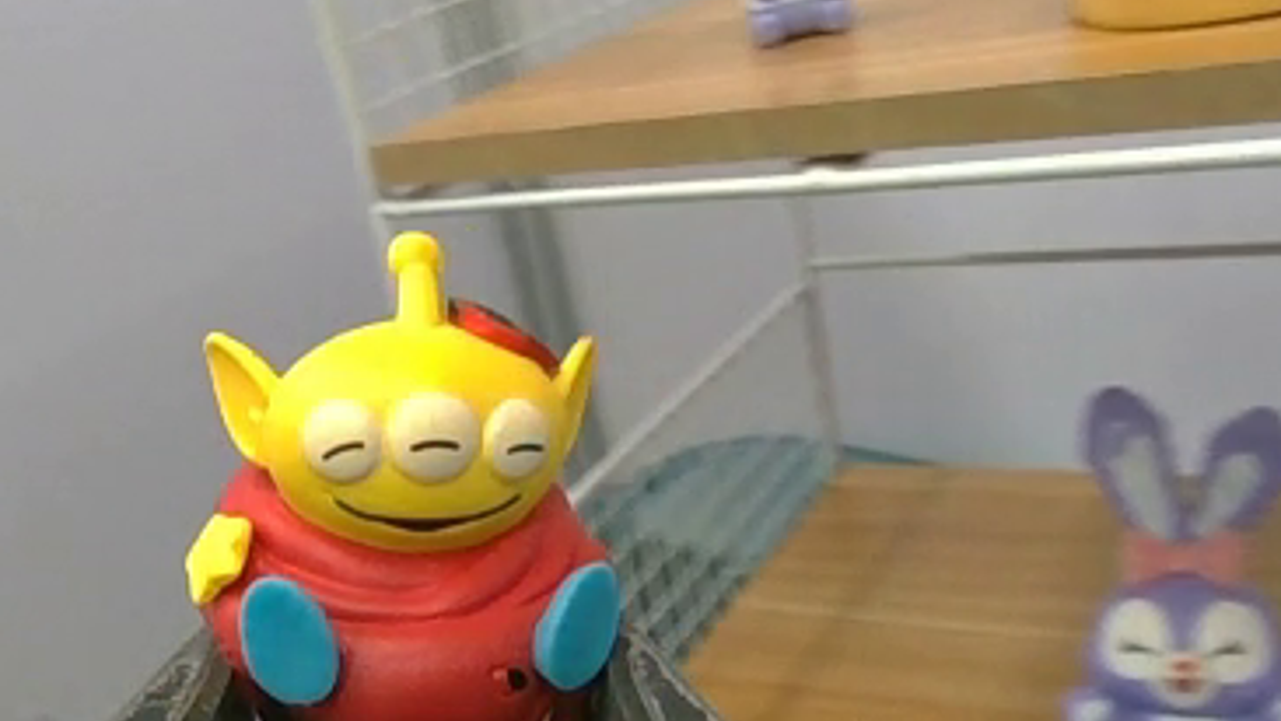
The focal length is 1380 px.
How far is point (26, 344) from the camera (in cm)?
71.0
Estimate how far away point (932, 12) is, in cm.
26.0
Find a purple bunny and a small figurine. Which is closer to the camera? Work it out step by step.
Purple bunny: at (1191, 719), depth: about 26.6 cm
Small figurine: at (407, 593), depth: about 12.3 cm
Depths: 12.3 < 26.6
Closer to the camera: small figurine
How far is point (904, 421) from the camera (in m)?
0.82
